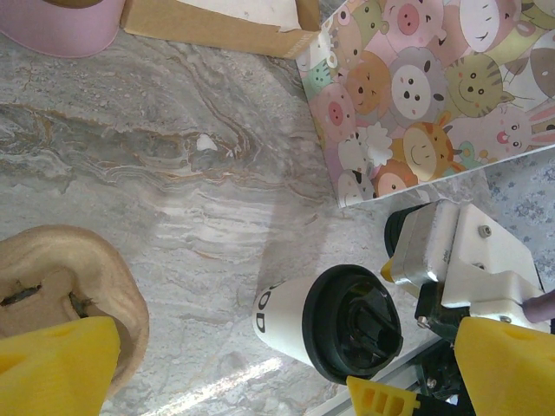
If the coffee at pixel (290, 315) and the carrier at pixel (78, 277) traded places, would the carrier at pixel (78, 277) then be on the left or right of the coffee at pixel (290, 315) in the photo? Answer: right
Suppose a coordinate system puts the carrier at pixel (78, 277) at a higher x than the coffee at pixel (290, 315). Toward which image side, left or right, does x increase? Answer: left
